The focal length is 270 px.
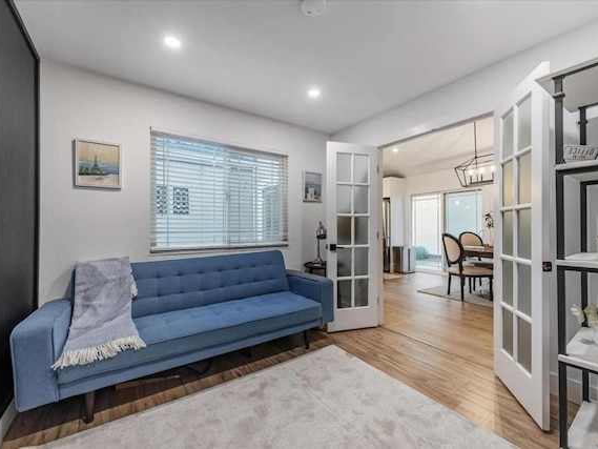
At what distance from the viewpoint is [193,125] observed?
2.86m

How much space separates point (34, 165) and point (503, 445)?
11.5ft

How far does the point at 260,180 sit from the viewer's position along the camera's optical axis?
332 centimetres

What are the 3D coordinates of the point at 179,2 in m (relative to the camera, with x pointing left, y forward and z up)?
(0.71, 1.65, 1.32)

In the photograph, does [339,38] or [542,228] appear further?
[339,38]

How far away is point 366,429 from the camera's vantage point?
154 centimetres

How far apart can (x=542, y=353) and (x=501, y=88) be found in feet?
6.31

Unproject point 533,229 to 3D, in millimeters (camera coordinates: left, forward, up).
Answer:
(-1366, 1554, -32)

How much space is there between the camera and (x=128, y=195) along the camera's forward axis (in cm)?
251

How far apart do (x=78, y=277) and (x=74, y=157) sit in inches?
38.5

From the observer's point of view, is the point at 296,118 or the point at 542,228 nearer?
the point at 542,228

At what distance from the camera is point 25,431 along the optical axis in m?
1.61

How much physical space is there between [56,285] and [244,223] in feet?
5.56

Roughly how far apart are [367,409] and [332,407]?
0.22 m

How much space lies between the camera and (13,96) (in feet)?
5.68

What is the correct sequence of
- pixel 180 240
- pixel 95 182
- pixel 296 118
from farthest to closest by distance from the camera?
pixel 296 118
pixel 180 240
pixel 95 182

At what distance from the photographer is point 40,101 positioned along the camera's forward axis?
7.15ft

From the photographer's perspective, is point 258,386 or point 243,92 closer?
point 258,386

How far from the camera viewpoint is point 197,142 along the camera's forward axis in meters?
2.91

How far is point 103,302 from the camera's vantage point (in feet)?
6.81

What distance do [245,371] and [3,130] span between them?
2.21 metres

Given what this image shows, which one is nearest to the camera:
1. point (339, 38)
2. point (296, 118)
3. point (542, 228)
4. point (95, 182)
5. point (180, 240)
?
point (542, 228)

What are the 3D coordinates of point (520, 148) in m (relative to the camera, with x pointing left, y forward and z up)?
(-1.45, 1.74, 0.49)
